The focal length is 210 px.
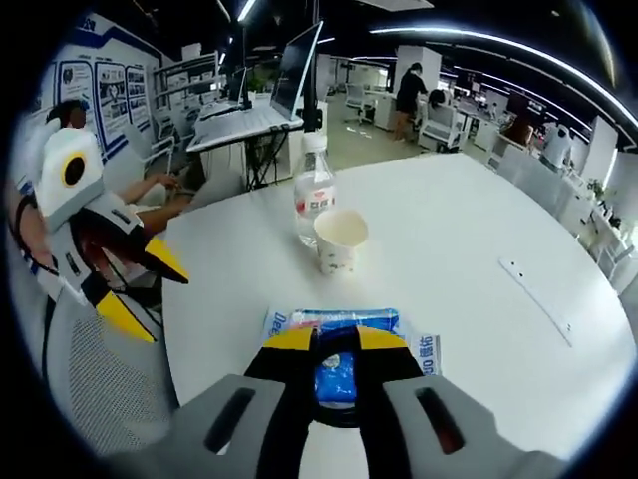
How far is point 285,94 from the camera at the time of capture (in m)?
0.449

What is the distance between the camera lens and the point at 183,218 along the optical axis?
15.44 inches

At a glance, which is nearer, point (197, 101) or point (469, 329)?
point (469, 329)

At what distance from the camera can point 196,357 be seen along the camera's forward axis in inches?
7.55

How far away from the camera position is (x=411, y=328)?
0.240 meters

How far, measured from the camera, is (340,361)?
7.54 inches

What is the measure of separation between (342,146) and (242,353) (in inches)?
121.54

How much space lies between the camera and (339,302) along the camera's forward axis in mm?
271

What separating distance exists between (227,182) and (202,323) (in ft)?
2.221

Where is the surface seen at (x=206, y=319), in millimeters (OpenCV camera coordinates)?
(-166, 118, 234)

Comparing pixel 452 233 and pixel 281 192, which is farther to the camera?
pixel 281 192

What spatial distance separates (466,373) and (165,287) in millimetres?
460

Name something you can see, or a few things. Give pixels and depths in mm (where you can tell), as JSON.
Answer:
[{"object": "packet", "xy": [335, 321], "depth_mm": 228}, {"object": "thin white strip", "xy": [533, 289]}, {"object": "table", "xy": [479, 220], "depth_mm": 430}, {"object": "monitor", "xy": [294, 65], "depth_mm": 393}, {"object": "bottle", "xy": [313, 205], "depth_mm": 284}]

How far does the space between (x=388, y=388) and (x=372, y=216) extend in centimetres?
37.8

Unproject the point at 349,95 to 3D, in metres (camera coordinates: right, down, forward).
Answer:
(0.463, -3.126, 4.013)

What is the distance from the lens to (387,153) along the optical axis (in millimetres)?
2836

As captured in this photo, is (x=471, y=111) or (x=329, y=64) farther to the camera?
(x=329, y=64)

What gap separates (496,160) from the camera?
1.728m
